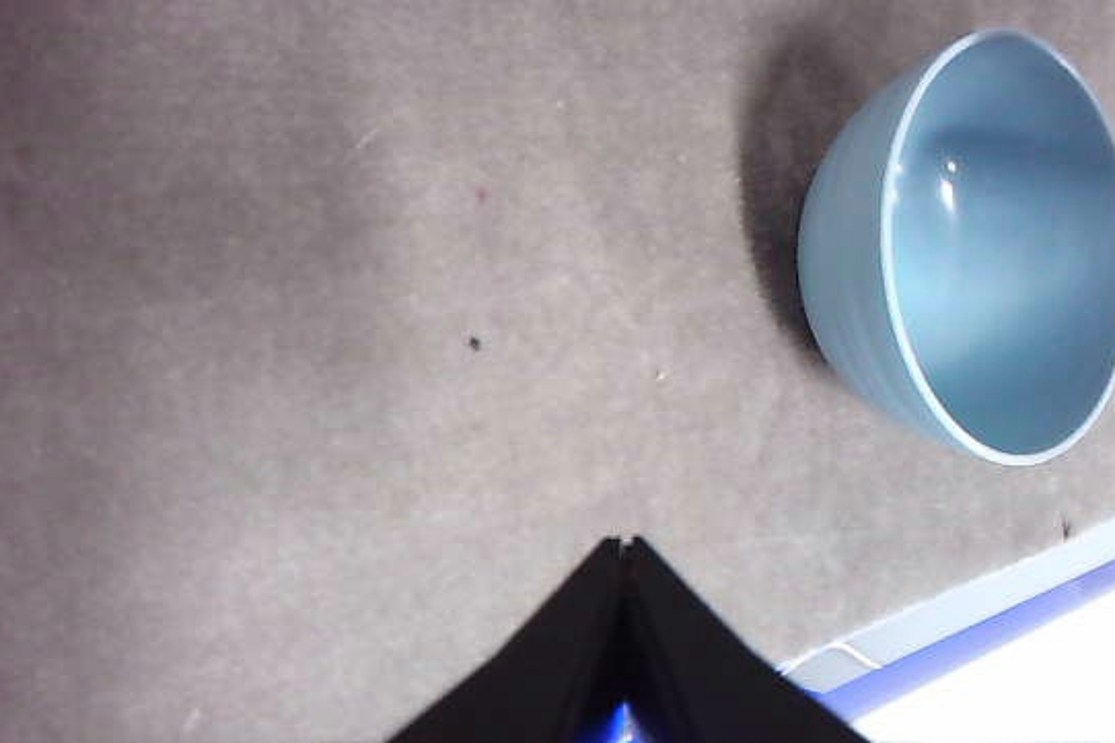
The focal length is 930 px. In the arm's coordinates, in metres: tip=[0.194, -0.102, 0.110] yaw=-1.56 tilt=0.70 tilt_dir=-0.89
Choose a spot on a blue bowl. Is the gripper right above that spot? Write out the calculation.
Blue bowl: at (965, 233)
Going straight down, the gripper lands at: (365, 534)
Error right in the image ≈ 0.208 m
Error up in the image ≈ 0.092 m
Image right, in the arm's axes = (cos(yaw), sin(yaw)) = (cos(-1.56), sin(-1.56)) = (0.011, -1.000)
Image up, in the arm's axes = (-sin(yaw), cos(yaw)) = (1.000, 0.011)
Move = error right × image right + error up × image up = 0.208 × (0.011, -1.000) + 0.092 × (1.000, 0.011) = (0.094, -0.207) m
New position = tip + move = (0.194, -0.102) + (0.094, -0.207) = (0.288, -0.309) m
Distance to move = √(0.094² + (-0.207)²) = 0.227 m
Lined up (within 0.02 m)? 0.227 ≥ 0.02, so no
